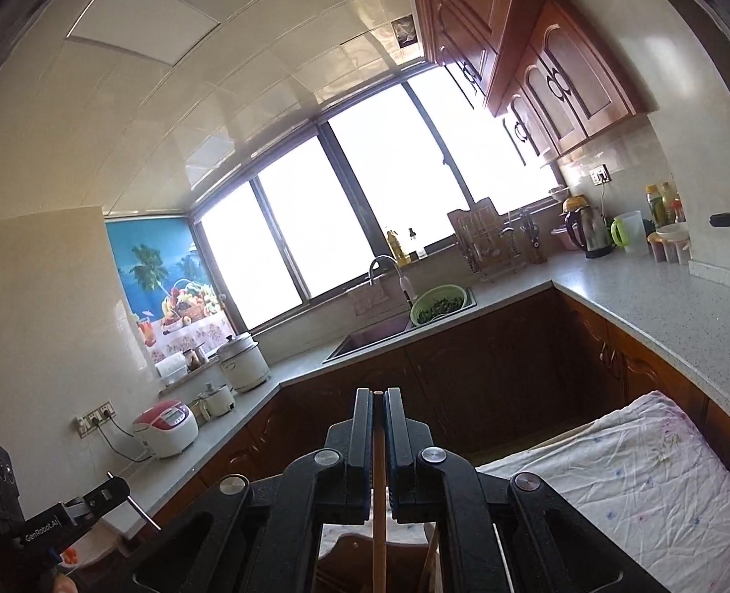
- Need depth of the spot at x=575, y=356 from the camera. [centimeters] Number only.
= 104.6
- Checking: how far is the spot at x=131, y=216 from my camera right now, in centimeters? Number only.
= 169.8
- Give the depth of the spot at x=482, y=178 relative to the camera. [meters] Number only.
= 1.749
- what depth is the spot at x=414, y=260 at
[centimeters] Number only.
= 179.6
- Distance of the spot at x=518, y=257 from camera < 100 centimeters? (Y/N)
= N
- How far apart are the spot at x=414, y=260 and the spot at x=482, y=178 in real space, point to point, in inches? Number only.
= 27.9
